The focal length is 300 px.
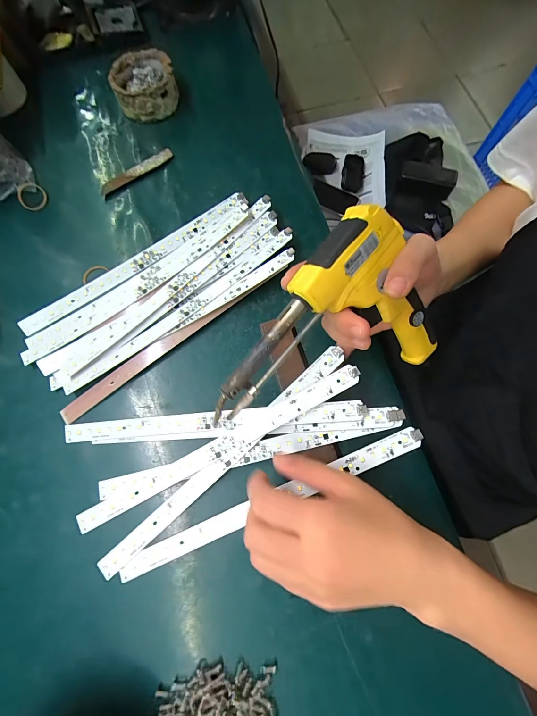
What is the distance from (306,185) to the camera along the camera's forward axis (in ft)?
1.293

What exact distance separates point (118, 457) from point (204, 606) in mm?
150

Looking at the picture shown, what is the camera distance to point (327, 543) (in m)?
0.179

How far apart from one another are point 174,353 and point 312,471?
0.186 meters

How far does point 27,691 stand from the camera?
9.37 inches

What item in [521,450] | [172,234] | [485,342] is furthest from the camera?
[172,234]

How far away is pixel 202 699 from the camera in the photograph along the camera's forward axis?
0.233 meters

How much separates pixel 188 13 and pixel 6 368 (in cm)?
60.7

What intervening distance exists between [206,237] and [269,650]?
0.394 meters

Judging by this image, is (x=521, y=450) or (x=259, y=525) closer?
(x=259, y=525)

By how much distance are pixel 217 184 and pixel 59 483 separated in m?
0.377

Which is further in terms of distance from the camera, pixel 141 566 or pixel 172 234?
pixel 172 234

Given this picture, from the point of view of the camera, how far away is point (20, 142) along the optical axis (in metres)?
0.415

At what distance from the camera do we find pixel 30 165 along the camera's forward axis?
0.414 m

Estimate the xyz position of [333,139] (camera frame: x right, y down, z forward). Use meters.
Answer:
(0.189, -0.637, 0.888)

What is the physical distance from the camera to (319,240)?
356 millimetres

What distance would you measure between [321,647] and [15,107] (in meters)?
0.763

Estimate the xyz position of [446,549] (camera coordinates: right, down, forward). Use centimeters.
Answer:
(11.7, 12.6, 20.0)

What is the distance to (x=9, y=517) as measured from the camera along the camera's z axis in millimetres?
280

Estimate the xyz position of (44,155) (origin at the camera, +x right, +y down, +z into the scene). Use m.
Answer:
(-0.318, -0.287, 0.432)

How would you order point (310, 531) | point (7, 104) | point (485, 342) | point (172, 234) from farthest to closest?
1. point (7, 104)
2. point (172, 234)
3. point (485, 342)
4. point (310, 531)

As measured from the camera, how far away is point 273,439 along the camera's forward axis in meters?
0.280

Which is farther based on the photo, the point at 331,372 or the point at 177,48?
the point at 177,48
